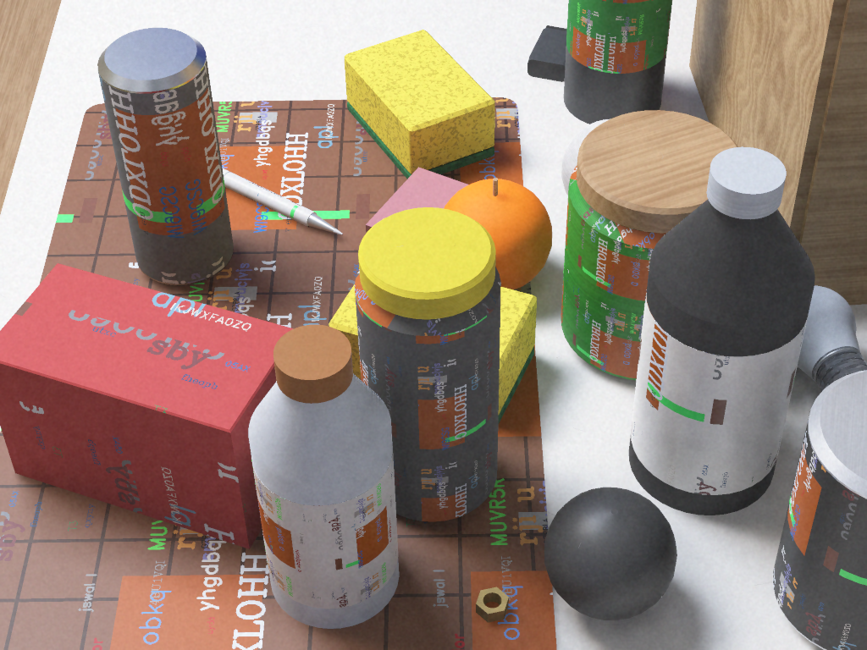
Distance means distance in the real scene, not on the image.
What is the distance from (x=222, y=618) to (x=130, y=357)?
12.1cm

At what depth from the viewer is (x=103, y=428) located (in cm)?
67.7

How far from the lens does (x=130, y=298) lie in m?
0.70

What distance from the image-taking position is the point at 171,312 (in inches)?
27.32

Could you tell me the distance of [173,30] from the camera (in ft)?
2.50

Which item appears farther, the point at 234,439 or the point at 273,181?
the point at 273,181

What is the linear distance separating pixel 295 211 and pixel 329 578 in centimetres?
27.6

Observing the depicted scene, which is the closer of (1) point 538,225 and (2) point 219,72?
(1) point 538,225

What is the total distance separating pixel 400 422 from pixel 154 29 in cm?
25.0

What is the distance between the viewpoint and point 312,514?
0.61 meters

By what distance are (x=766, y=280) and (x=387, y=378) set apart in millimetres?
161

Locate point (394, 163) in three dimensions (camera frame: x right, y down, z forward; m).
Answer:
(-0.023, -0.094, 0.896)

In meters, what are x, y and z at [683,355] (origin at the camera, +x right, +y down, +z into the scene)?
(0.105, 0.013, 0.647)

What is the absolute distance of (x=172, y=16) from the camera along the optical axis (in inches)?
40.02

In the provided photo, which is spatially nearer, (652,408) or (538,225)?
(652,408)

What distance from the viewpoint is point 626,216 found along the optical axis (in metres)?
0.70

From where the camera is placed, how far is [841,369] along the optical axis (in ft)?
2.41
